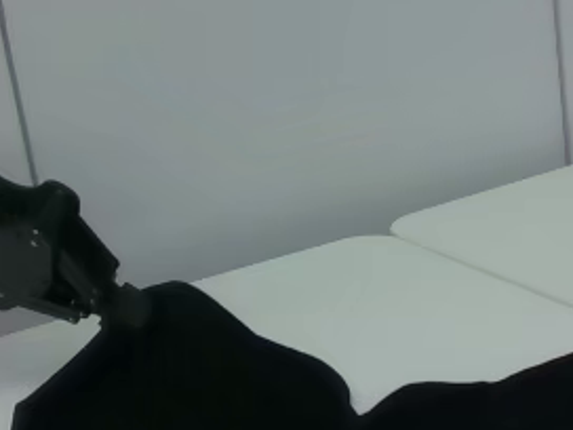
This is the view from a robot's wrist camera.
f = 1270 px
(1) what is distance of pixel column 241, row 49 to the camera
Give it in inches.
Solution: 33.6 in
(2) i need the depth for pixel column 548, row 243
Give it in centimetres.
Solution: 78.9 cm
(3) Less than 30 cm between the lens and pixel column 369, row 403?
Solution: No
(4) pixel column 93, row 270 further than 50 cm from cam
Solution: Yes
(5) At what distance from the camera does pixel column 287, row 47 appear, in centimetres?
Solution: 86.5 cm
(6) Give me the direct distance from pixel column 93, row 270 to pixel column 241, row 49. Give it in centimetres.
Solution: 26.7 cm
